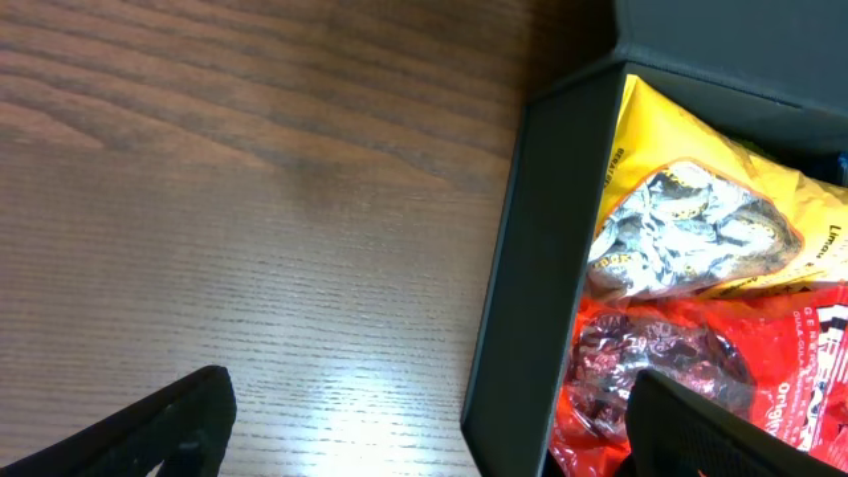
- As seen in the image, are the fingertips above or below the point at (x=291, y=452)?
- Above.
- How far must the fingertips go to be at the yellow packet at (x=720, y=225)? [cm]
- 15.1 centimetres.
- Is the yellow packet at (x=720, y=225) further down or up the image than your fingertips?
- Up.
